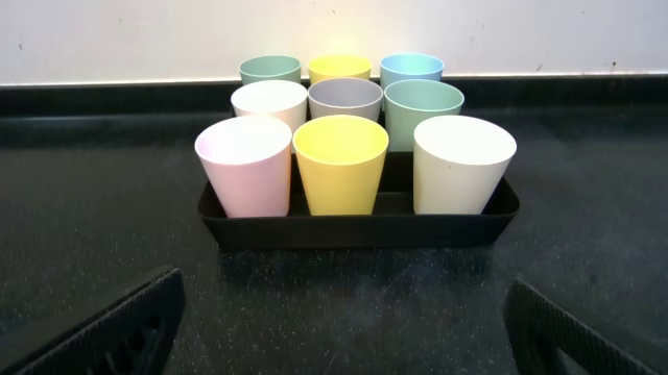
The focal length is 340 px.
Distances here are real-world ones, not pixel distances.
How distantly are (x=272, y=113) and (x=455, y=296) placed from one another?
0.720ft

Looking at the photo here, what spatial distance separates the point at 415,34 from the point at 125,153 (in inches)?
15.95

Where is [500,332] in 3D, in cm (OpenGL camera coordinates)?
(12.1, -10.1, -23.4)

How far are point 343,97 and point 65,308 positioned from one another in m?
0.313

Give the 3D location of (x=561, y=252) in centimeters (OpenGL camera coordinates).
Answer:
(20.2, -5.5, -29.0)

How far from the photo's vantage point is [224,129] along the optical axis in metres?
0.283

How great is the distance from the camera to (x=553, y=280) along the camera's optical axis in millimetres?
266

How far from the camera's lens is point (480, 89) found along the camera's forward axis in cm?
47.2

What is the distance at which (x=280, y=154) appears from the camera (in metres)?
0.255

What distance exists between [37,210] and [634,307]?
539 mm

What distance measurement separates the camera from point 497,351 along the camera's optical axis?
22.3 centimetres

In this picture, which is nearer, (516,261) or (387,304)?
(387,304)

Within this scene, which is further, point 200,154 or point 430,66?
point 430,66

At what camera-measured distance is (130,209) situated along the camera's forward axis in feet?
1.133

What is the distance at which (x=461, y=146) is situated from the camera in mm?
293

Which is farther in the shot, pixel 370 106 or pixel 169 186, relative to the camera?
pixel 169 186

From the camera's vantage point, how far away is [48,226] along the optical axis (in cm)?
32.8

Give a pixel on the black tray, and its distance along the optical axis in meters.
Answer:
(355, 231), 0.279 meters
